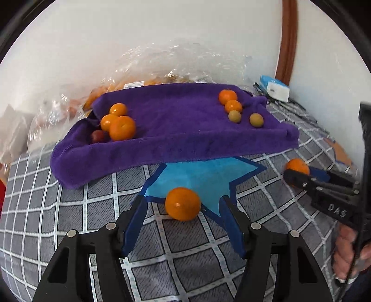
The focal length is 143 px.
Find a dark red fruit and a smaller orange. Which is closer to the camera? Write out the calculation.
Dark red fruit: at (98, 136), depth: about 18.2 cm
Smaller orange: at (183, 204), depth: about 11.7 cm
Compare the depths: 11.7 < 18.2
Answer: smaller orange
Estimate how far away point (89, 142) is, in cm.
17.3
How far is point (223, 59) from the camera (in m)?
0.334
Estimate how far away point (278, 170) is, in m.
0.173
